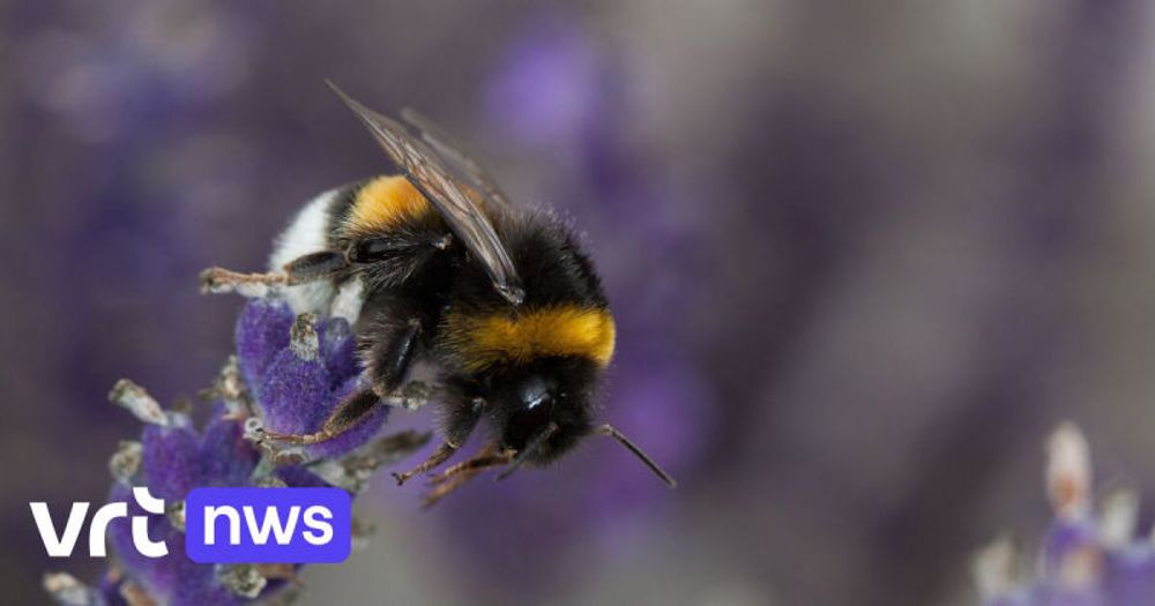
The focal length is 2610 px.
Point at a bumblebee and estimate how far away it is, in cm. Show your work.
Pixel: (452, 301)
Opposite edges: (330, 87), (673, 485)
Size in the image = sqrt((673 - 330)^2 + (485 - 87)^2) = 525 px
Real size ≈ 2.1 cm
Depth = focal length * real size / size in the image = 2610 * 2.1 / 525 = 10.4 cm
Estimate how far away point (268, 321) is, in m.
0.101
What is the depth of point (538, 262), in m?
0.105
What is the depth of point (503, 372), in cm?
10.3
